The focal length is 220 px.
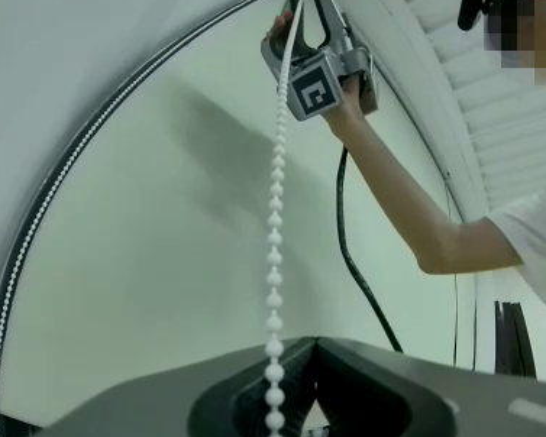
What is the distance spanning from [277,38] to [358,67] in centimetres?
10.7

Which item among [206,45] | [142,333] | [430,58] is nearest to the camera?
[142,333]

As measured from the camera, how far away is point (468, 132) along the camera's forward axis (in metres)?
1.226

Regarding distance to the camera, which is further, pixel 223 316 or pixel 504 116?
pixel 504 116

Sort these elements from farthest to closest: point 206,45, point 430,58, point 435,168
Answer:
point 435,168 → point 430,58 → point 206,45

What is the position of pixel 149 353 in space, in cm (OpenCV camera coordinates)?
(-12.9, 13.2, 18.9)

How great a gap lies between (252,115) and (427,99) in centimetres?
117.0

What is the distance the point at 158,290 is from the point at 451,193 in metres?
2.012

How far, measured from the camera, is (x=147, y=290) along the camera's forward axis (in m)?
0.207

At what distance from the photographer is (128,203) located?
0.216 meters

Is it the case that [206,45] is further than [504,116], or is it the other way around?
[504,116]

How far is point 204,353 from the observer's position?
0.721ft

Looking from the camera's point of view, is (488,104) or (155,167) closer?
(155,167)

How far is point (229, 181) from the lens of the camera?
11.55 inches

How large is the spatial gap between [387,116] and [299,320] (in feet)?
2.952

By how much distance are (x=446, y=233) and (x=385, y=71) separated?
1076 mm

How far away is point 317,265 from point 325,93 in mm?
257

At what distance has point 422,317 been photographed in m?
0.609

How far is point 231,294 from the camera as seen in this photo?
25.7cm

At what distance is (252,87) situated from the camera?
357 millimetres

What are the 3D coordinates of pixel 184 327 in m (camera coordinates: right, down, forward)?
(-0.098, 0.115, 0.217)

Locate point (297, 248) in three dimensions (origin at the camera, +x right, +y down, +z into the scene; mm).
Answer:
(38, 46, 336)

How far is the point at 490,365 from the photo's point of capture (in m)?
1.287
